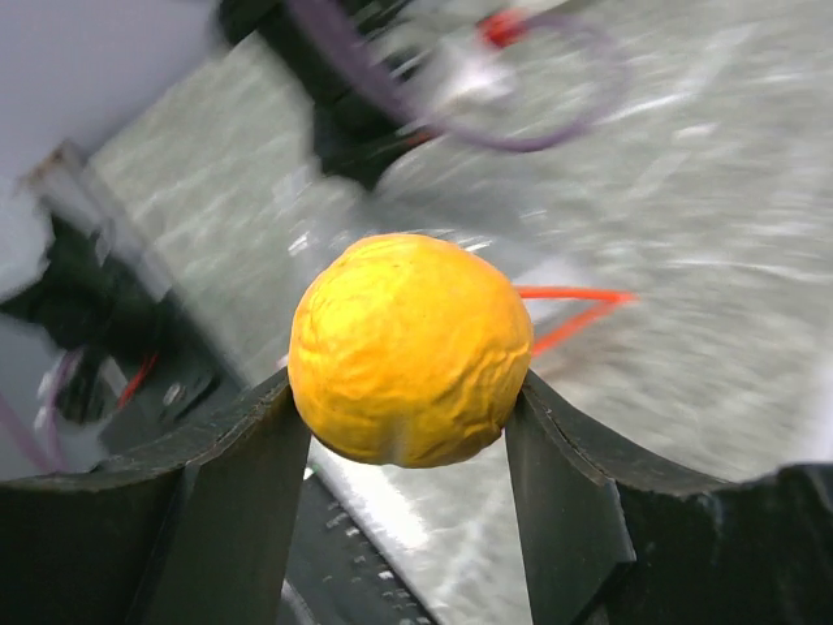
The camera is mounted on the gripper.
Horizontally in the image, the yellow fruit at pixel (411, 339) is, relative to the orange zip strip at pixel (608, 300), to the left.
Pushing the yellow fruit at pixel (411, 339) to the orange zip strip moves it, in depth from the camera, farther
